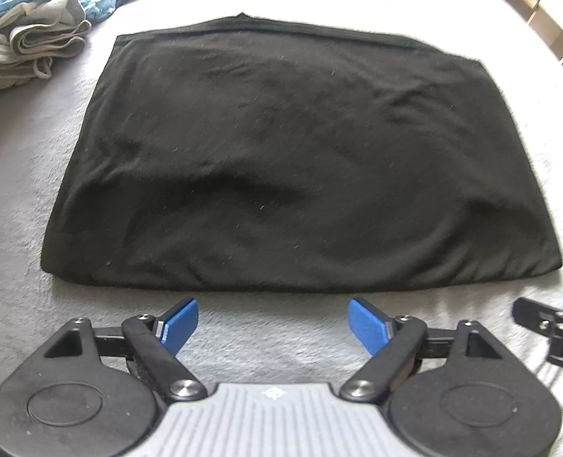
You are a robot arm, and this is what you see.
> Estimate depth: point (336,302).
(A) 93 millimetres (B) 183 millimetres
(B)
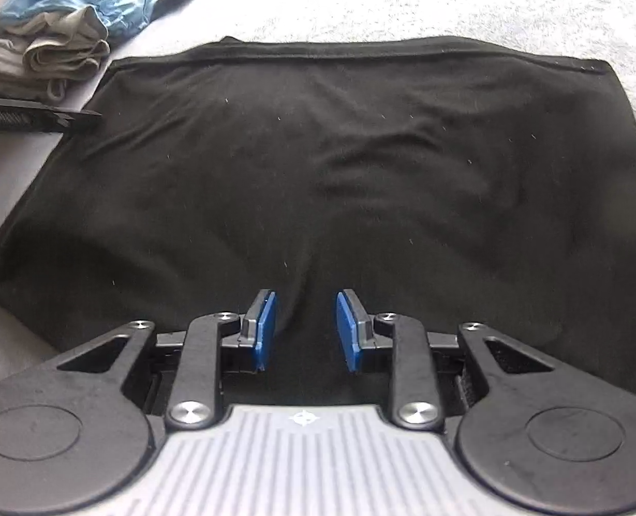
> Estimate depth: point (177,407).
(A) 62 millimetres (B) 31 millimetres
(A)
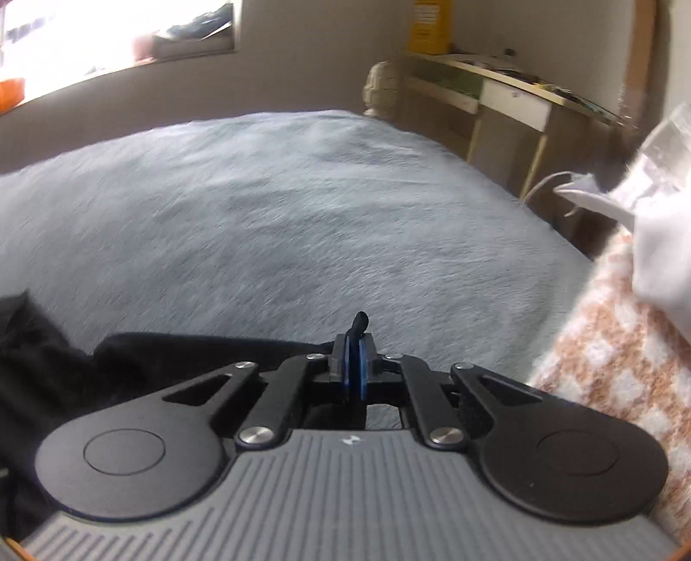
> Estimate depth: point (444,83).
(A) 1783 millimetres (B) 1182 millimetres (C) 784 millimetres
(B)
